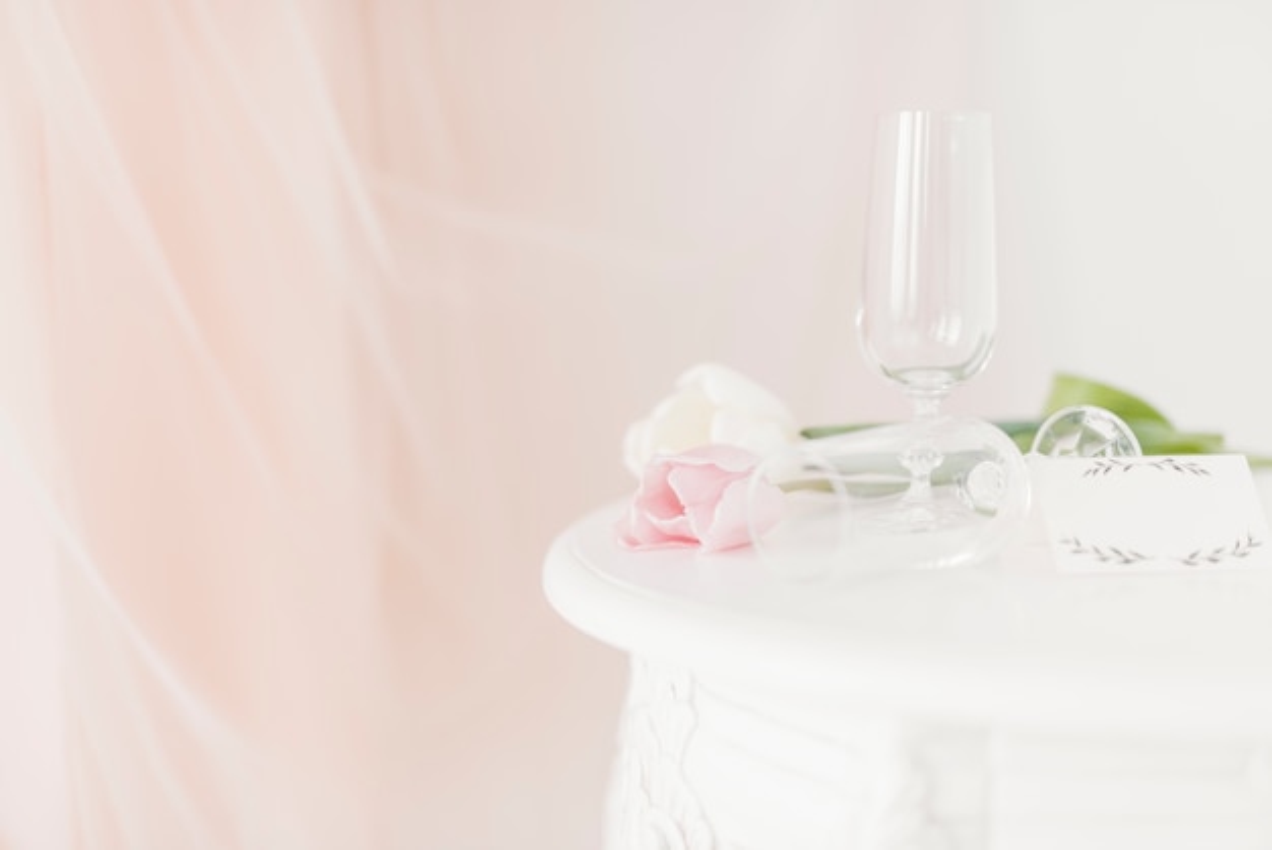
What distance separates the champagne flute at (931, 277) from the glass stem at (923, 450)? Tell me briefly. 0.072 m
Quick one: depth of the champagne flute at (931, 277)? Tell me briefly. Maybe 0.977 m.
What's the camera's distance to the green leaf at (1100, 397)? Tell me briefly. Roughly 1.213 m from the viewpoint.
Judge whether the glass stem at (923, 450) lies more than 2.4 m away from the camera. No.
